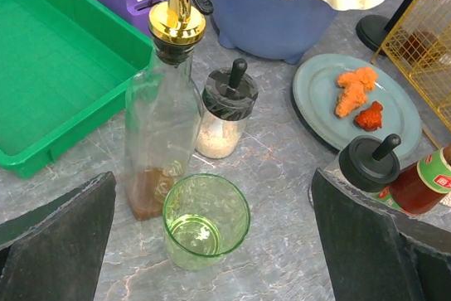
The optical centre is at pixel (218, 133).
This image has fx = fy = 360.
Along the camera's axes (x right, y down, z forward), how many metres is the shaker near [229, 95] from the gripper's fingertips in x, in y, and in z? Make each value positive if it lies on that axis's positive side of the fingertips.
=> (0.014, -0.062, 0.248)
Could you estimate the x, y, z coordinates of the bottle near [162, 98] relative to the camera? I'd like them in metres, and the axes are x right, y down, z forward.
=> (-0.040, -0.025, 0.257)
